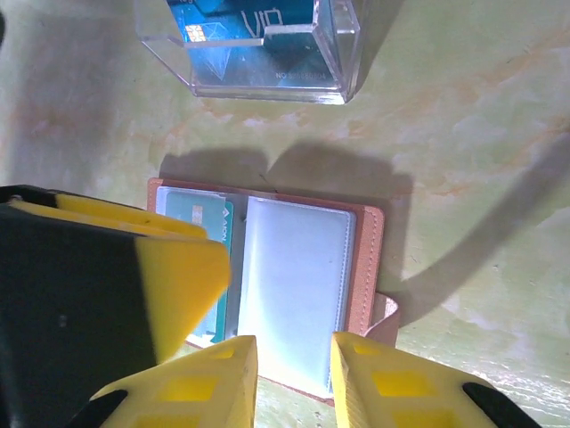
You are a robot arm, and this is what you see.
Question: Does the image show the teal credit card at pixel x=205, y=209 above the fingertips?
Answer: Yes.

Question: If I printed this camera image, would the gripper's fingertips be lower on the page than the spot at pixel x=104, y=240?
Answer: Yes.

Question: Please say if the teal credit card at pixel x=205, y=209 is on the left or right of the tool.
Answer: From what I can see, left.

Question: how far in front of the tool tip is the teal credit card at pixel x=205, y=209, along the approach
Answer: The teal credit card at pixel x=205, y=209 is 0.12 metres ahead.

